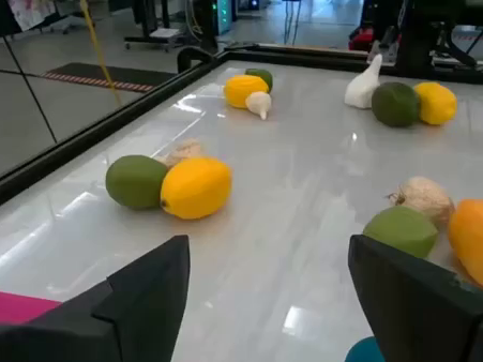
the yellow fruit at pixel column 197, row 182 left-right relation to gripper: left
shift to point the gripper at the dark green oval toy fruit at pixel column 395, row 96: right: 189 millimetres, up: 24 millimetres
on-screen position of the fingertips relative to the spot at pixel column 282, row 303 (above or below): above
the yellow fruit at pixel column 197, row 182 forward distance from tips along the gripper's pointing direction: 181 millimetres
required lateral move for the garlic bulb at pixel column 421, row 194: right
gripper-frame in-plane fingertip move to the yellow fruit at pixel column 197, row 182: left: 44 millimetres, down: 33 millimetres
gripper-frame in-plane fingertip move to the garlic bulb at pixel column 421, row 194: right: 136 millimetres, down: 37 millimetres
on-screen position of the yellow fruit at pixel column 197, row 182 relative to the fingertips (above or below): above
